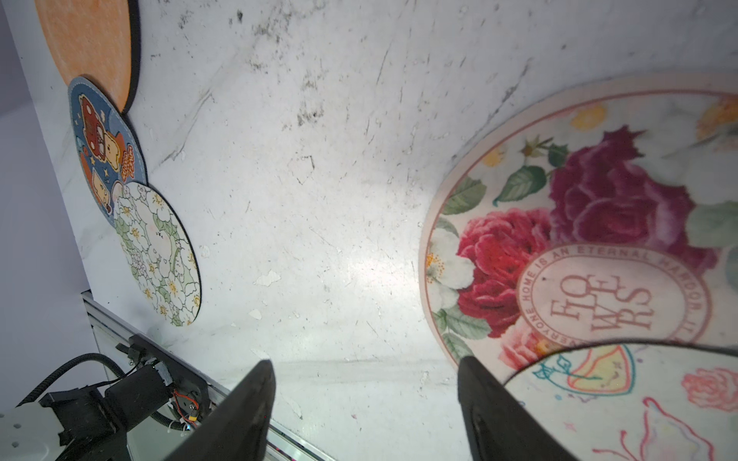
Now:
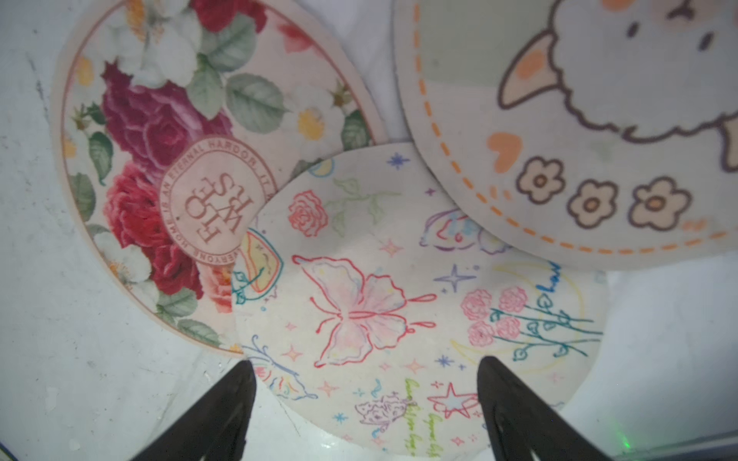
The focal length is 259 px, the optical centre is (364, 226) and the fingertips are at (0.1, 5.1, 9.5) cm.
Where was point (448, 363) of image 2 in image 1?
out of view
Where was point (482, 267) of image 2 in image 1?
out of view
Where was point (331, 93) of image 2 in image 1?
out of view
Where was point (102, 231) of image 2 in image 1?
[449, 230]
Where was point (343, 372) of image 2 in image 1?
out of view
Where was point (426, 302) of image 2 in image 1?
out of view
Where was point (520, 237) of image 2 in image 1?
out of view
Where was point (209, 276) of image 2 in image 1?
[522, 333]
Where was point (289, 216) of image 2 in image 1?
[689, 374]
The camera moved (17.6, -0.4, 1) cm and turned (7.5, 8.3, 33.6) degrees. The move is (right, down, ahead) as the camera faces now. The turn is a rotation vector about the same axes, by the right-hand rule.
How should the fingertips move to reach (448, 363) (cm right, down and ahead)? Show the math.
In image 1: out of view, so can't triangulate
Estimated depth ≈ 13.7 cm
Right of the camera ≈ 4.4 cm
Down from the camera ≈ 6.8 cm
Offset = (right, down, depth) − fingertips = (4.4, 6.8, 13.7) − (0.1, 5.1, 9.5) = (4.3, 1.7, 4.2) cm
Would closing now pinch that exact spot? no
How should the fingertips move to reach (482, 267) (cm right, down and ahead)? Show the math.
In image 1: out of view, so can't triangulate
Estimated depth ≈ 11.9 cm
Right of the camera ≈ 5.4 cm
Down from the camera ≈ 1.7 cm
Offset = (right, down, depth) − fingertips = (5.4, 1.7, 11.9) − (0.1, 5.1, 9.5) = (5.3, -3.4, 2.4) cm
Would closing now pinch that exact spot? no
